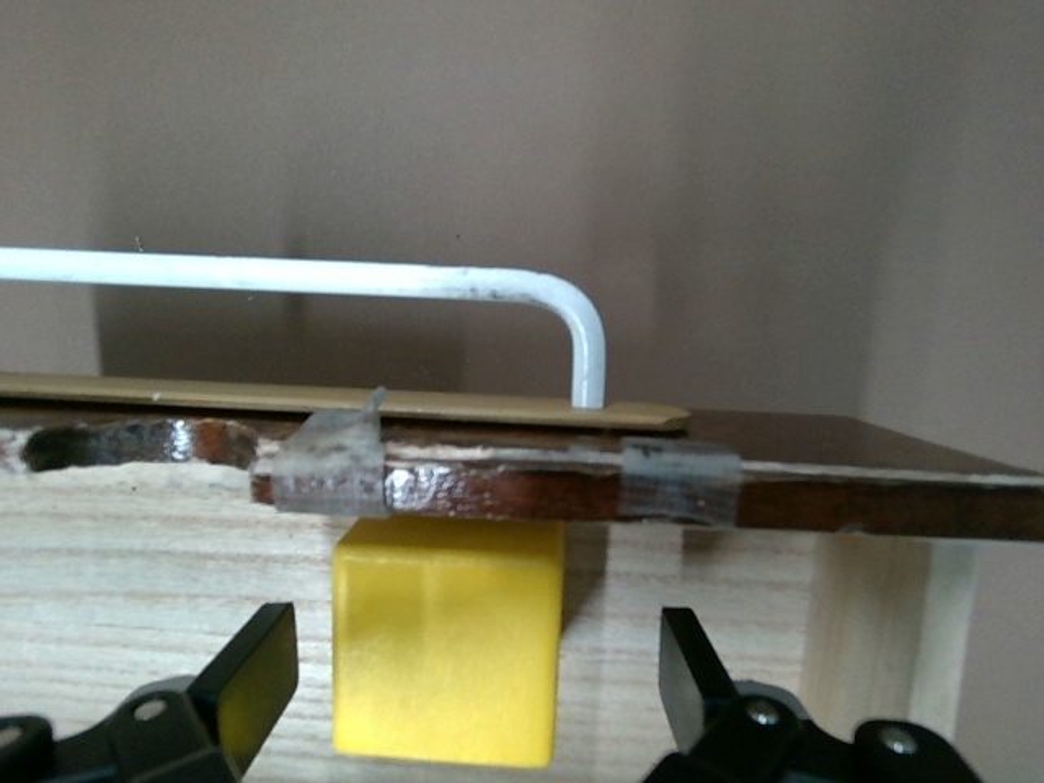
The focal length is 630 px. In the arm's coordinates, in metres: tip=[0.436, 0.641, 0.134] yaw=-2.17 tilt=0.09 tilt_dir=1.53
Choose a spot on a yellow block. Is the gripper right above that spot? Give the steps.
Yellow block: pixel (449, 640)
Going straight down, the gripper lands at: (484, 623)
Gap right in the image ≈ -0.005 m
Gap up in the image ≈ 0.010 m, ignoring height (the point only appears below the landing spot because of the viewpoint)
Image right, in the arm's axes = (cos(yaw), sin(yaw)) = (cos(-2.17), sin(-2.17)) = (-0.564, -0.826)
Image up, in the arm's axes = (-sin(yaw), cos(yaw)) = (0.826, -0.564)
Move = gap right × image right + gap up × image up = -0.005 × (-0.564, -0.826) + 0.010 × (0.826, -0.564) = (0.011, -0.002) m
Target = tip + move = (0.436, 0.641) + (0.011, -0.002) = (0.447, 0.639) m
Distance to move = √(0.011² + (-0.002)²) = 0.011 m
Lined up (within 0.02 m)? 0.011 < 0.02, so yes
